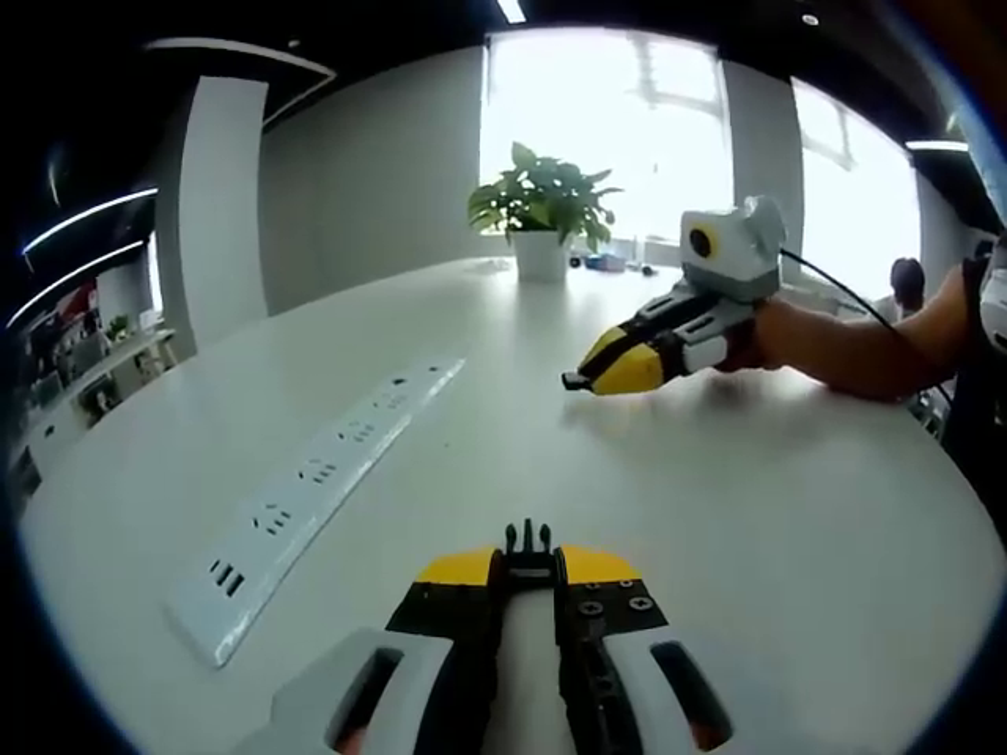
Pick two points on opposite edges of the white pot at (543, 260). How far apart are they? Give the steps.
Actual span ≈ 12.3 cm
Edges: (516, 257), (567, 257)
Apparent span = 567 − 516 = 51 px
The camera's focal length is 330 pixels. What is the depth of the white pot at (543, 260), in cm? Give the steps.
Distance from the camera = focal length × actual span ÷ apparent span = 330 × 12.3 ÷ 51 = 79.6 cm
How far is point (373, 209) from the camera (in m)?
1.956
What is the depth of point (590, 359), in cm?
23.3
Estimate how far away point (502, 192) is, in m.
0.722
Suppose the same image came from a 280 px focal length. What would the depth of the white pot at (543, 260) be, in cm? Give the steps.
Distance from the camera = focal length × actual span ÷ apparent span = 280 × 12.3 ÷ 51 = 67.5 cm
